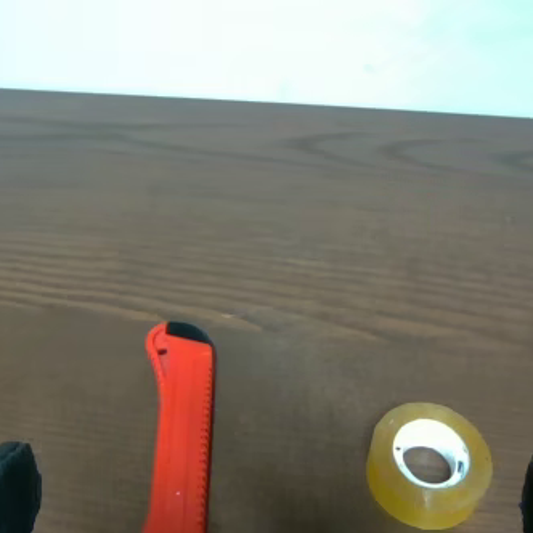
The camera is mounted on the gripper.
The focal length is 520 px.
Between the yellow tape roll @ (431, 506) and the red box cutter @ (182, 352), the one that comes first in depth is the yellow tape roll.
The estimated distance from the yellow tape roll @ (431, 506) to the red box cutter @ (182, 352) is 14.3 centimetres.
The true width of the yellow tape roll @ (431, 506) is 5.3 centimetres.
